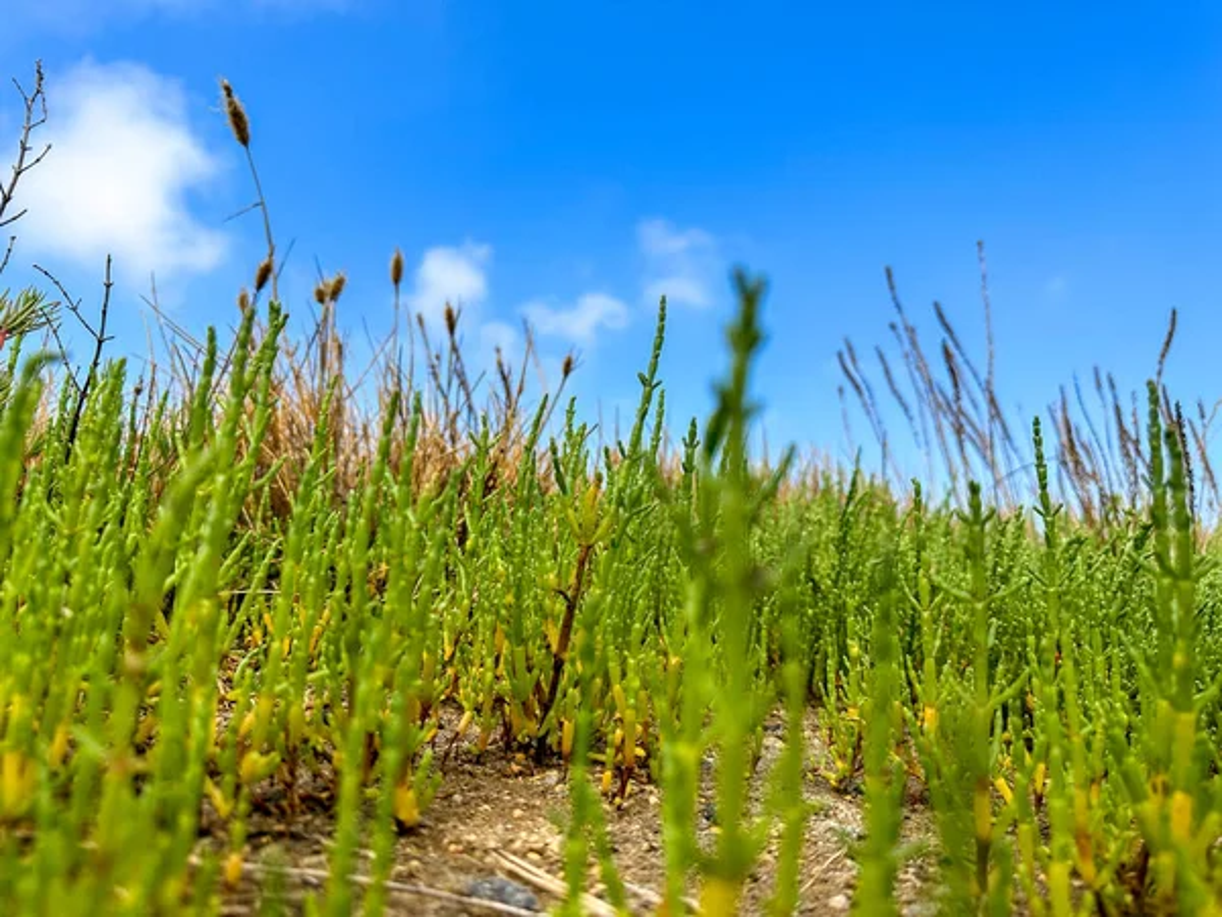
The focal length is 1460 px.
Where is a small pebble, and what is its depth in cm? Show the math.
Position in the image: (504, 893)
Endpoints: (467, 883), (538, 901)
Size in pixels = sqrt((538 - 467)^2 + (901 - 883)^2) = 73 px
Real size ≈ 2.0 cm
Depth = focal length * real size / size in pixels = 1460 * 2.0 / 73 = 40.0 cm
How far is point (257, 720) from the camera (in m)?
0.41
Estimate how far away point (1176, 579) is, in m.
0.35
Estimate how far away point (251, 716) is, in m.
0.42
